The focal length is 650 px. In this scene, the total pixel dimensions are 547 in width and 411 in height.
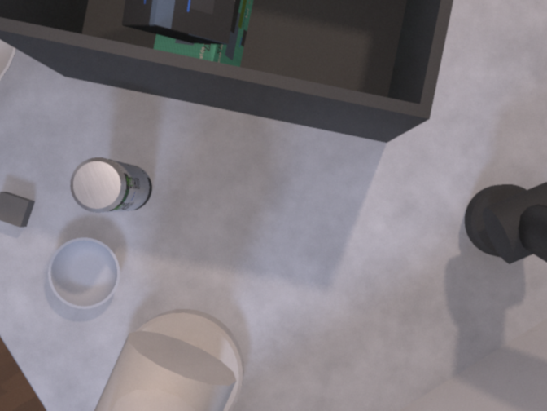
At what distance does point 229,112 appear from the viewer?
2.481ft

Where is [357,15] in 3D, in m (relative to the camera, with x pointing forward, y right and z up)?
(0.751, 0.098, 0.220)

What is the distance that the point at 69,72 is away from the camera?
0.716m

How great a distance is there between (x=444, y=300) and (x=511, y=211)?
6.32 inches

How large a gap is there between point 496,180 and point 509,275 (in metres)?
0.112

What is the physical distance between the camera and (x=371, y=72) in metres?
0.751

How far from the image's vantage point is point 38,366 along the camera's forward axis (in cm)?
76.1

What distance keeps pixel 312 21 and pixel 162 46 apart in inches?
7.13

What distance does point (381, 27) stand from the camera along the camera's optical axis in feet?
2.462

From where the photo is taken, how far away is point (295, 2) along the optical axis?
75.1 centimetres

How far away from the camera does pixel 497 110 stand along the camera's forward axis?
752mm

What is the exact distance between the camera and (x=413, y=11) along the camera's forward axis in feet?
2.234

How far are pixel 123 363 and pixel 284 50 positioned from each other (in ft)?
1.290

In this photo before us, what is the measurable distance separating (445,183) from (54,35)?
0.451m

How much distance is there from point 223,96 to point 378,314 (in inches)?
12.19

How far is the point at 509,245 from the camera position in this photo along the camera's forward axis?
2.085ft

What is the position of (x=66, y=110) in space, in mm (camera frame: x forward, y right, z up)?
(759, -238, 109)

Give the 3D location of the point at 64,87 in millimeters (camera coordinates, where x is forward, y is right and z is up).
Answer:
(759, -240, 136)
